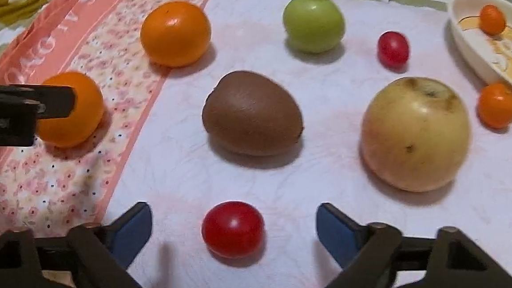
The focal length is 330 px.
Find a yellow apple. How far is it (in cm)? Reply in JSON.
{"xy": [415, 134], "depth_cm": 15.9}
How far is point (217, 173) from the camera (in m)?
0.211
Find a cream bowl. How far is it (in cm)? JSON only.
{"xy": [470, 52], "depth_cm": 23.7}
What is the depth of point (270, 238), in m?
0.182
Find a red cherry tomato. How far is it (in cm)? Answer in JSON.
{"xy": [233, 228], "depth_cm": 16.2}
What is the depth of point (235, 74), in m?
0.211
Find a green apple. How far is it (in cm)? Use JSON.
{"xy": [313, 22], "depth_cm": 24.9}
